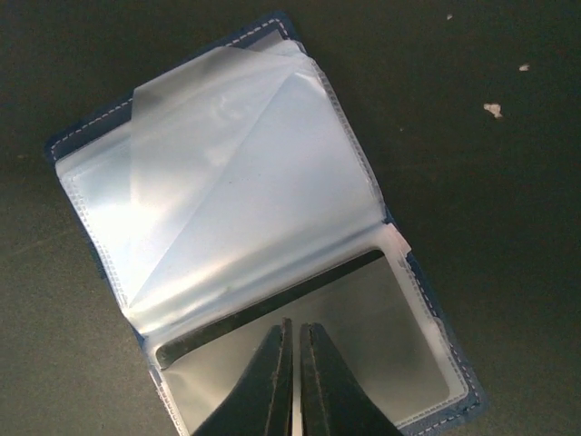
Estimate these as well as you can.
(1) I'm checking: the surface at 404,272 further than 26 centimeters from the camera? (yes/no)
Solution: No
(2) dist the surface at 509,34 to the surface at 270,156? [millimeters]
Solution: About 96 millimeters.
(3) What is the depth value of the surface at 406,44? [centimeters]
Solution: Its depth is about 12.8 centimeters.
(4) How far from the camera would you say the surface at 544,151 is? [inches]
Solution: Looks like 4.9 inches.
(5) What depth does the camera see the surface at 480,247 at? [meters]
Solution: It's about 0.125 meters away.
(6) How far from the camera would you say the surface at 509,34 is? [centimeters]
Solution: About 12.5 centimeters.
